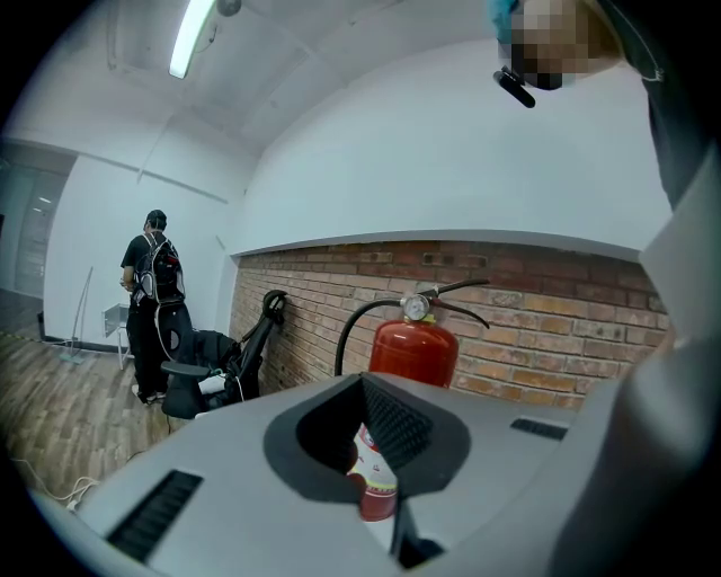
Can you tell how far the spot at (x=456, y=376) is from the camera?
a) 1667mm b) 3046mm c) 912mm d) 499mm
d
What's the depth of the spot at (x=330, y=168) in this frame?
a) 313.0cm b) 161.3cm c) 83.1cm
c
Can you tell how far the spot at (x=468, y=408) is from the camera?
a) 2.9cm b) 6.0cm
b
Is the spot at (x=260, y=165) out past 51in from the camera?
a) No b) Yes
b
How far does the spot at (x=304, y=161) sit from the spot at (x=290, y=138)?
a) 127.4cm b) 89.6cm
b
